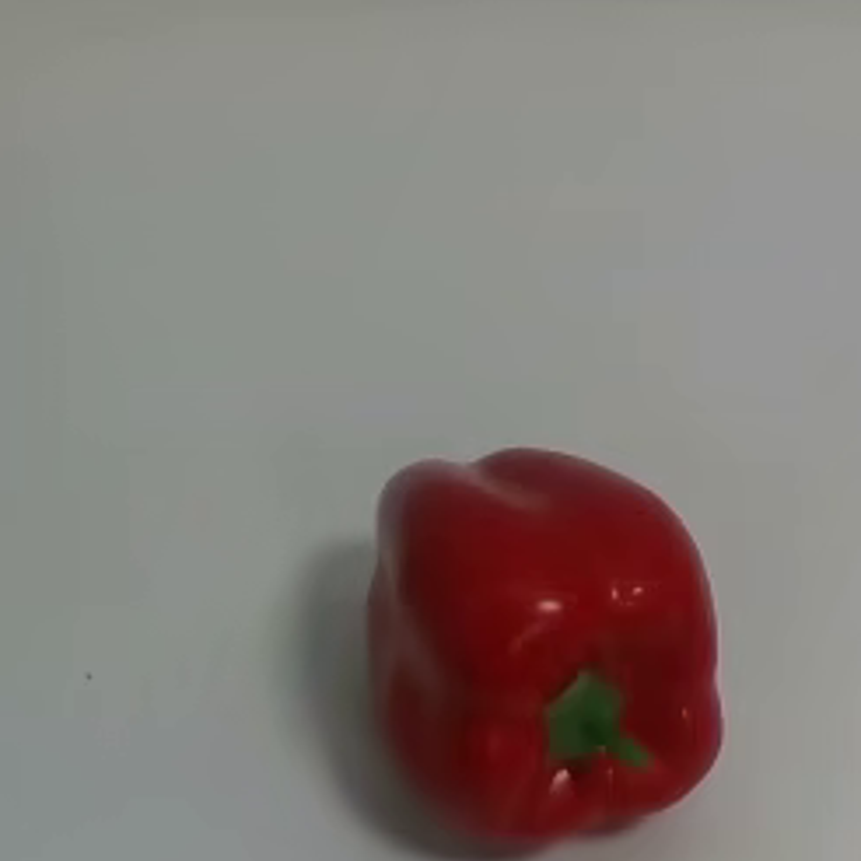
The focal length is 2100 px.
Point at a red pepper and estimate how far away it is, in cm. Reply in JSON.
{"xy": [544, 645], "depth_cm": 42.0}
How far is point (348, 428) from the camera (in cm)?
53.4
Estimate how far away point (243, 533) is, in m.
0.511
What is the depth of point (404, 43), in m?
0.635
